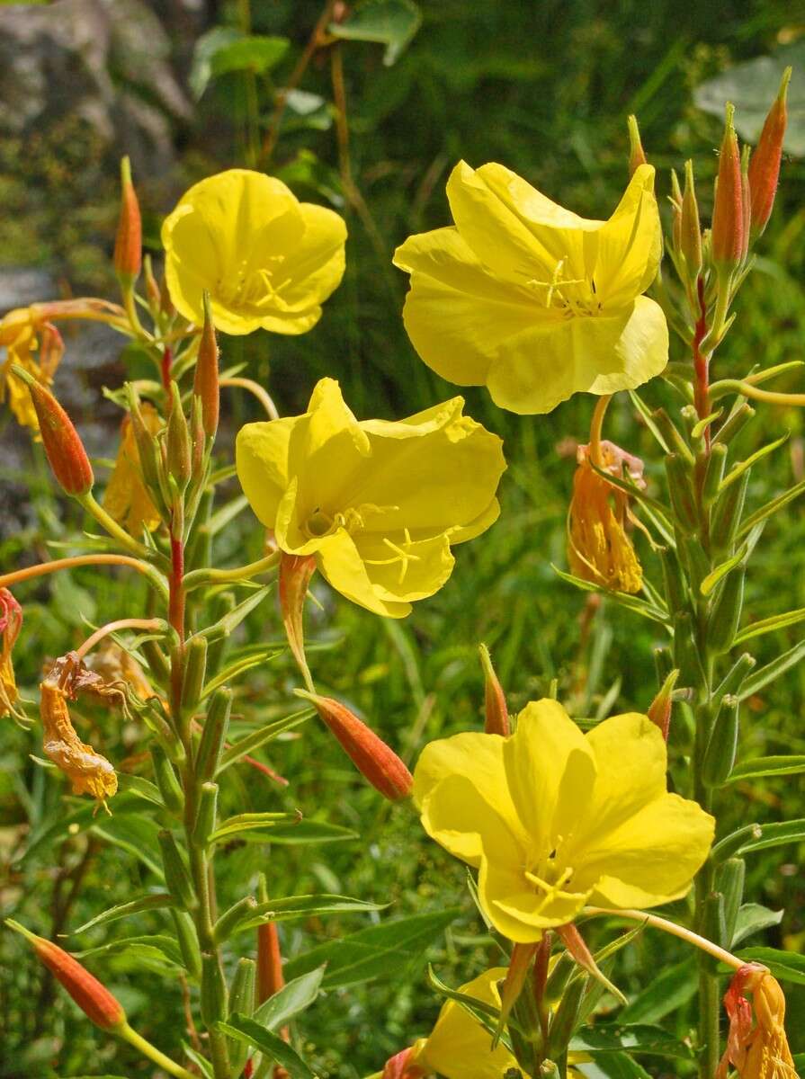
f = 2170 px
| width of the withered flower at (603, 521) in scene | 12 mm |
| width of the narrow lanceolate leaf at (373, 949) in scene | 10 mm |
| front-most of the flower petal at (581, 358), the narrow lanceolate leaf at (373, 949) | the flower petal |
| the withered flower at (603, 521) depth (from camera) | 401 mm |
| the orange flower bud at (768, 158) end-to-end length | 30 mm |
| length (the withered flower at (603, 521)) | 27 mm |
| the orange flower bud at (768, 158) depth estimate | 381 mm |
| the flower petal at (581, 358) length | 32 mm |
